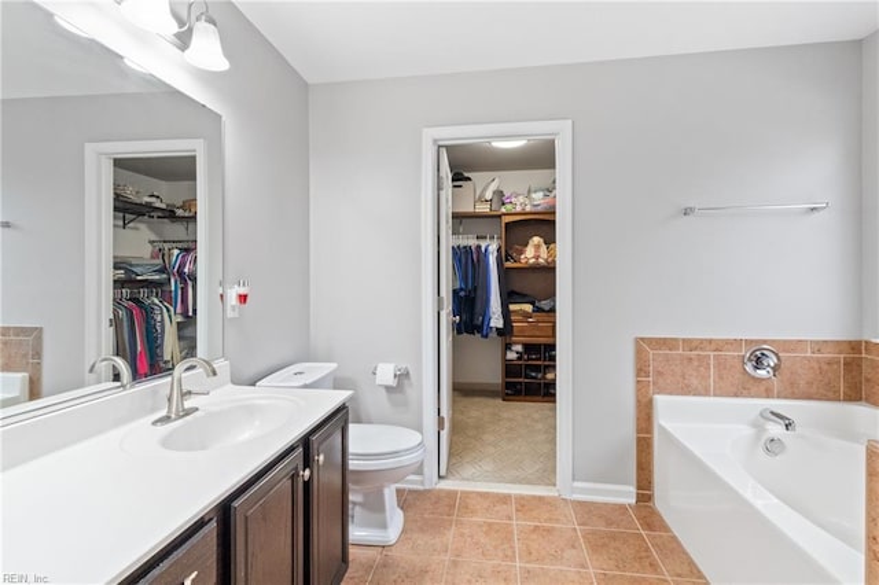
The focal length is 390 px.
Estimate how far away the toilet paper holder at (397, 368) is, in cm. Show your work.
Edges: (372, 369), (409, 370)
Actual size ≈ 21.6 cm
Size in the image = √((409 − 372)² + (370 − 369)²) = 37 px
Depth = focal length × actual size / size in the image = 390 × 21.6 / 37 = 227.7 cm
